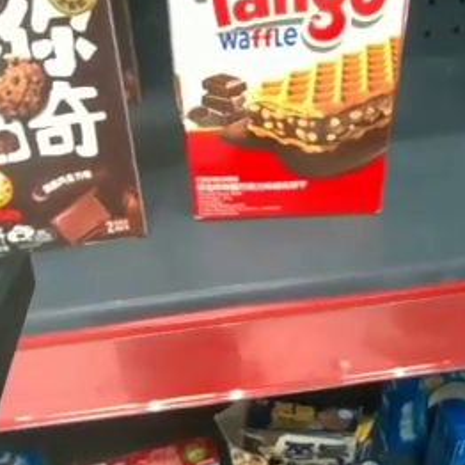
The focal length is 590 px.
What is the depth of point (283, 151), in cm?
27.9
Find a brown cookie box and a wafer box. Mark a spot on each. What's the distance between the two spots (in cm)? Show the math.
Brown cookie box: pixel (9, 107), depth: about 24.6 cm
Wafer box: pixel (293, 89), depth: about 26.2 cm
Gap in the image plane: about 12.3 cm
Depth gap = 26.2 - 24.6 = 1.6 cm
Straight-line distance = sqrt(gap in the image plane^2 + depth gap^2) = sqrt(12.3^2 + 1.6^2) = 12.4 cm
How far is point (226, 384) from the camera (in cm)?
25.9
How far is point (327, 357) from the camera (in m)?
0.260
